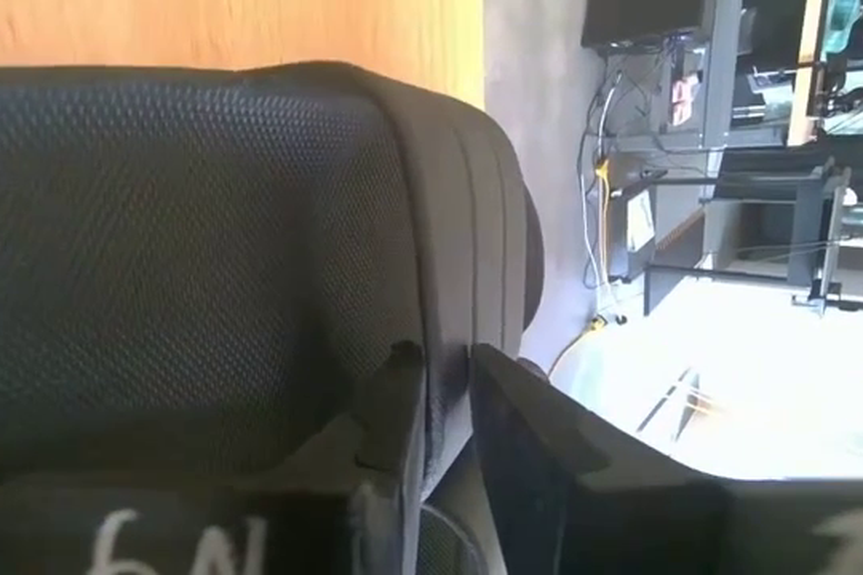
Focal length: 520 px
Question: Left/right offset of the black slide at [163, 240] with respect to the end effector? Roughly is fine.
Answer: 5 centimeters to the left

